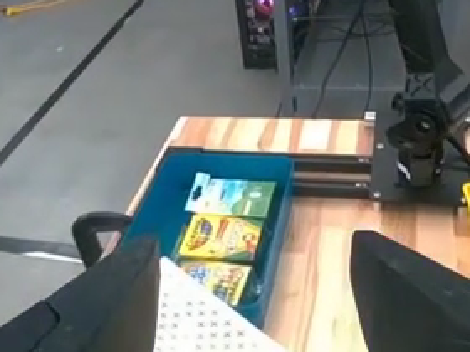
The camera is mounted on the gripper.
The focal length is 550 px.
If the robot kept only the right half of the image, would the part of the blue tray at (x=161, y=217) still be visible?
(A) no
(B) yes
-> A
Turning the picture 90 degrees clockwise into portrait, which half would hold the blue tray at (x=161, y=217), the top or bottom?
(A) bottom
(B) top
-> B
